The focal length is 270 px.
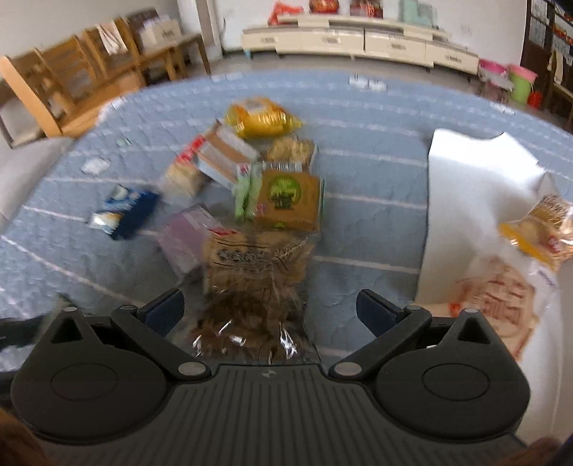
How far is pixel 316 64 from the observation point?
1938mm

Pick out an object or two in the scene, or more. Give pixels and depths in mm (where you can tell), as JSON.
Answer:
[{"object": "white box", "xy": [476, 186], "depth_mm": 199}, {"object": "clear cracker bag", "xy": [256, 283]}]

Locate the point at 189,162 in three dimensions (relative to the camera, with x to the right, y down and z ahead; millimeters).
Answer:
(-82, -64, 233)

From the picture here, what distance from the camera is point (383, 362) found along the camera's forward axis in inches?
2.41

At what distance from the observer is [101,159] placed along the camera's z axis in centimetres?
30.0

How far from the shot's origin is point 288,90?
35.2 centimetres

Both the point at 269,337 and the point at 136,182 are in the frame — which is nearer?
the point at 269,337

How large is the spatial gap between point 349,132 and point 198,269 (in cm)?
20.5

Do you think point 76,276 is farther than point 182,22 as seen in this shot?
No

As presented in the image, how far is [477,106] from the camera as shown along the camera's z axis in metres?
0.308

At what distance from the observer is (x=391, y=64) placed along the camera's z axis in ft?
6.246

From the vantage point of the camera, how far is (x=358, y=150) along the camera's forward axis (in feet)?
0.798

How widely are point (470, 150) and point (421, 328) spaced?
0.245 meters

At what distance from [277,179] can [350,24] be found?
2.635 metres

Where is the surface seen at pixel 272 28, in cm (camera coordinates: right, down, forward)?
(-5.8, -195.6, 202.5)

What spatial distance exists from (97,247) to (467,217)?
12.43 inches

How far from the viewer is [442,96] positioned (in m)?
0.324

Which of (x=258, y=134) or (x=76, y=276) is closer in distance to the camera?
(x=76, y=276)
